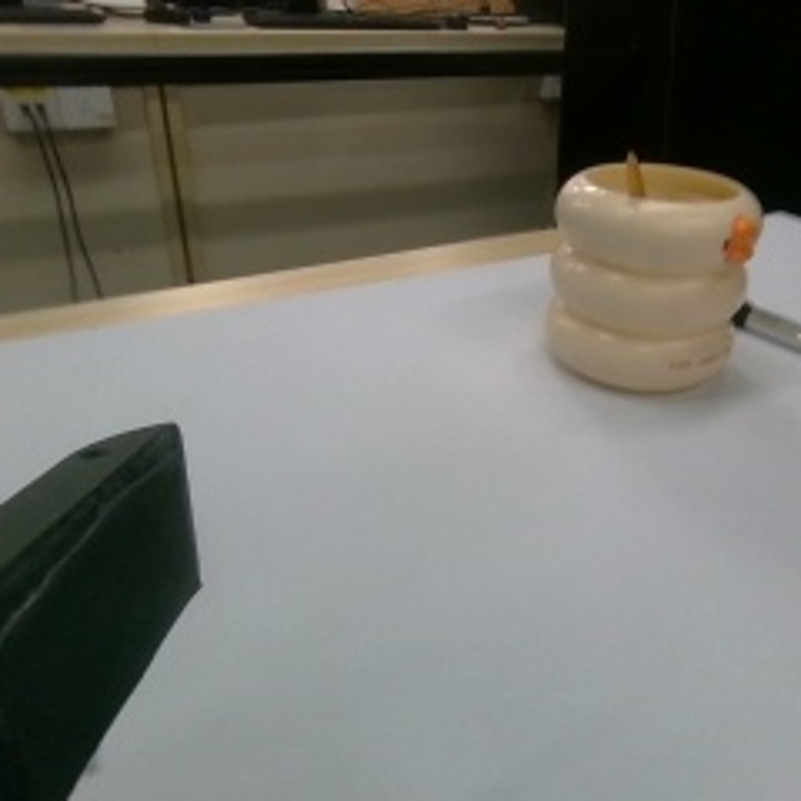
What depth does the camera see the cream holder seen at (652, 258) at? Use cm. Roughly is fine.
34 cm

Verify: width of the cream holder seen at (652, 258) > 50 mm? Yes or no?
yes

